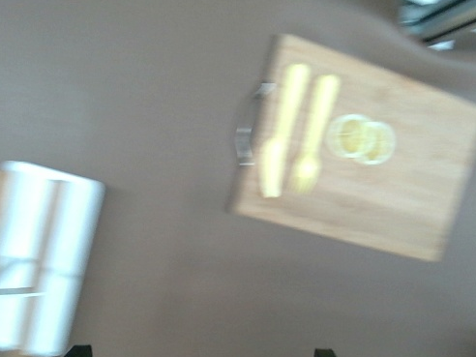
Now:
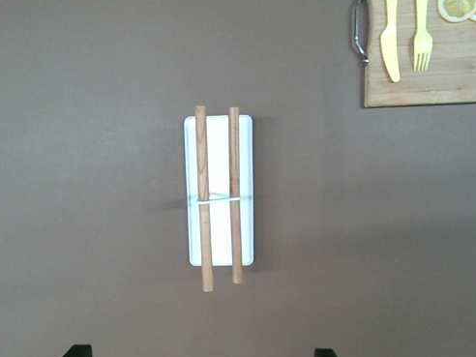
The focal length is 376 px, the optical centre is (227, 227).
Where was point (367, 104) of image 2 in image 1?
[233, 211]
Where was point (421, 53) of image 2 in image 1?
[302, 177]
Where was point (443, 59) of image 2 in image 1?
[323, 189]
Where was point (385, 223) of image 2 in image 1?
[223, 342]
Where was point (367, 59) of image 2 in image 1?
[246, 162]
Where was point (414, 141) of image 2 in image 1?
[275, 263]
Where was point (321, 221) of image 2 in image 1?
[152, 325]
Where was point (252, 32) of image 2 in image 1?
[124, 86]
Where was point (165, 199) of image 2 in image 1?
out of view
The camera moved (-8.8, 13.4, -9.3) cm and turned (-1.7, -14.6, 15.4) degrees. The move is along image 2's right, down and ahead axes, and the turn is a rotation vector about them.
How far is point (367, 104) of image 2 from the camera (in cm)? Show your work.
Match in image 1: (233, 211)
Lens distortion: small
Corrected for the turn = (233, 211) rotated by (1.7, 14.6, -15.4) degrees = (324, 185)
Disparity in y = 185 - 104 = 81 px
Pixels from centre = 185 - 227 = -42 px
Depth = (focal length · move down - pixels from centre · move ahead) / disparity = (376 · 13.4 - (-42) · (-9.3)) / 81 = (5038.4 - 390.6) / 81 = 4647.8 / 81 = 57.4 cm
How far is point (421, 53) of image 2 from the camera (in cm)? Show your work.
Match in image 1: (302, 177)
Lens distortion: small
Corrected for the turn = (302, 177) rotated by (1.7, 14.6, -15.4) degrees = (389, 128)
Disparity in y = 128 - 53 = 75 px
Pixels from centre = 128 - 227 = -99 px
Depth = (focal length · move down - pixels from centre · move ahead) / disparity = (376 · 13.4 - (-99) · (-9.3)) / 75 = (5038.4 - 920.7) / 75 = 4117.7 / 75 = 54.9 cm
